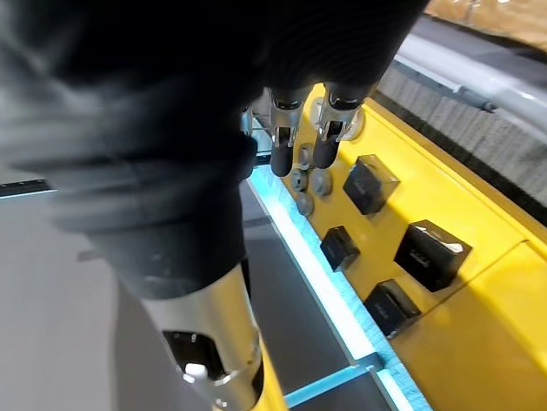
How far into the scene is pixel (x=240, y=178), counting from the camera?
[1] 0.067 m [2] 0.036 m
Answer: [1]
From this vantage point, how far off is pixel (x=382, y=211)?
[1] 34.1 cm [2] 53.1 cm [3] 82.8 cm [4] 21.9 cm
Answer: [2]
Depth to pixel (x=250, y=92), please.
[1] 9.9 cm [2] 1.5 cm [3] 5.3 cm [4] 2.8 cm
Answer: [3]
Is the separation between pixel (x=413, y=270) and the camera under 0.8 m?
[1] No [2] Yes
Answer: [2]
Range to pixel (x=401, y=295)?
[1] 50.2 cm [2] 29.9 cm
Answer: [1]
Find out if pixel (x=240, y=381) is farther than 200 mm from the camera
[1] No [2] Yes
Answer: [1]
